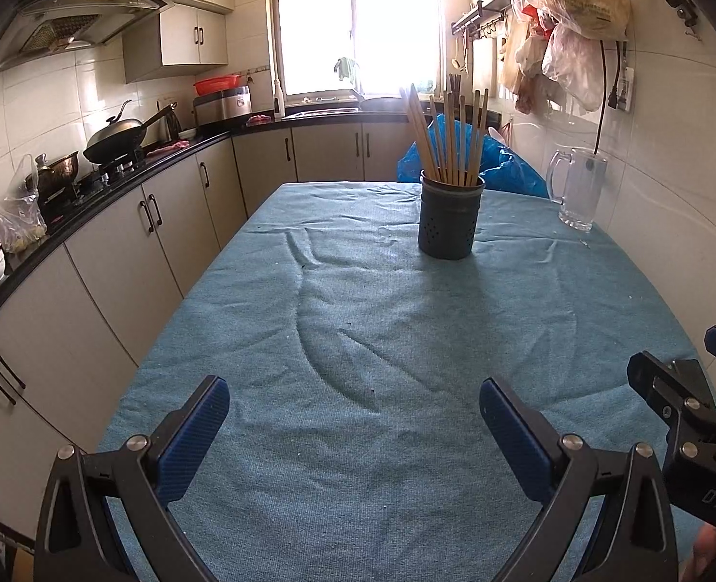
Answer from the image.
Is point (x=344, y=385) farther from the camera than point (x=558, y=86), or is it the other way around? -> Point (x=558, y=86)
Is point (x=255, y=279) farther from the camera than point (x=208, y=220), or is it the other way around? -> Point (x=208, y=220)
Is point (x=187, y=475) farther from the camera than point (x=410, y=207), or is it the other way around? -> Point (x=410, y=207)
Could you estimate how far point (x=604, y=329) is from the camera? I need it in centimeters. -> Around 26 cm
